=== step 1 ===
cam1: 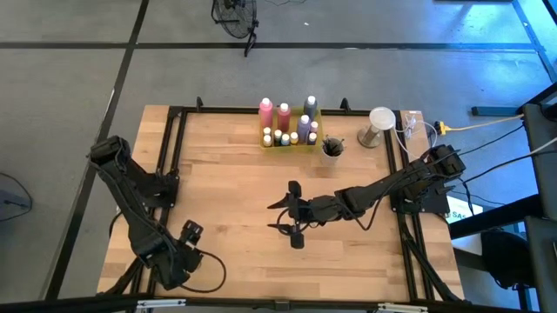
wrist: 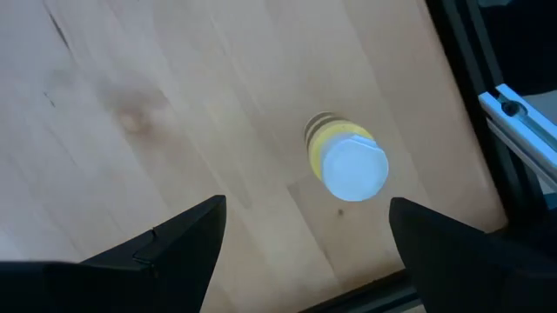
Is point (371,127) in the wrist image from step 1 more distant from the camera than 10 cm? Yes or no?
yes
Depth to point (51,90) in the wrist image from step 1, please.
21.0 cm
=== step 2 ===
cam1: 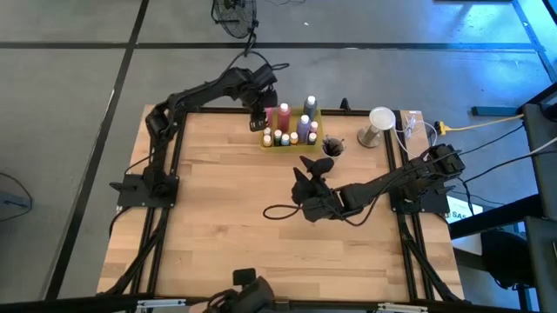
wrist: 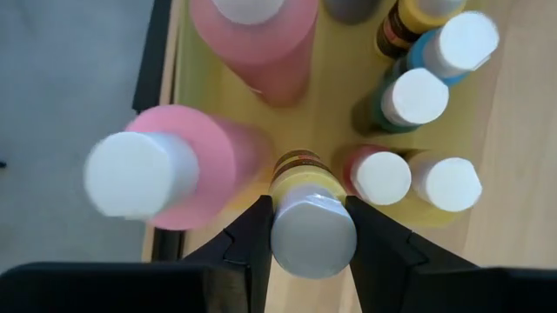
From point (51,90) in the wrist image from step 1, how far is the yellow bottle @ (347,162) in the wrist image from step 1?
22.8 cm
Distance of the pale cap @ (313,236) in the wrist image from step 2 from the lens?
8.5 cm
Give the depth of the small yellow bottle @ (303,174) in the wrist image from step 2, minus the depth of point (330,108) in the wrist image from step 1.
-9.7 cm
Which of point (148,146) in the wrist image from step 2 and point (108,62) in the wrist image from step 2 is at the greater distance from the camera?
point (108,62) in the wrist image from step 2
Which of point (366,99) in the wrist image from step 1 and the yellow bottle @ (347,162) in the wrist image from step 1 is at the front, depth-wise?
the yellow bottle @ (347,162) in the wrist image from step 1
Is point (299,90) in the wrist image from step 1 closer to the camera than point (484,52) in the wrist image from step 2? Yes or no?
no
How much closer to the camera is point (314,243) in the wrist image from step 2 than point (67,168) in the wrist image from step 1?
13.9 cm
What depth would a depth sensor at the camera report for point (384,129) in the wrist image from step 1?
20.8 cm
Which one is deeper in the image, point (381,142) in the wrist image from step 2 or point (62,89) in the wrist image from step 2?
point (62,89) in the wrist image from step 2
